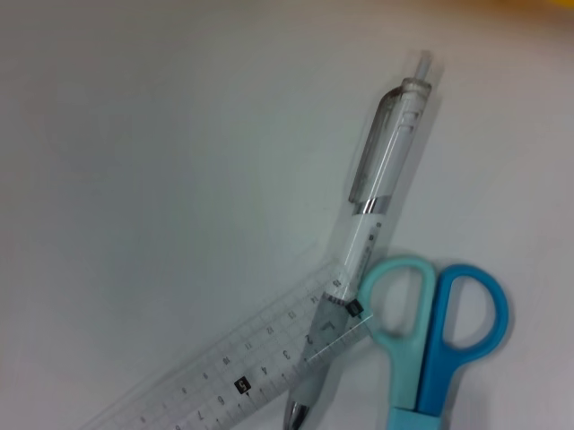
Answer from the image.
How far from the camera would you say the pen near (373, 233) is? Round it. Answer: roughly 19 cm
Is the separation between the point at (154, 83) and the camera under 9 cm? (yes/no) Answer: no
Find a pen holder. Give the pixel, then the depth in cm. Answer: no pen holder in this image
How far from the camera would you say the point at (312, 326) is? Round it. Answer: roughly 19 cm
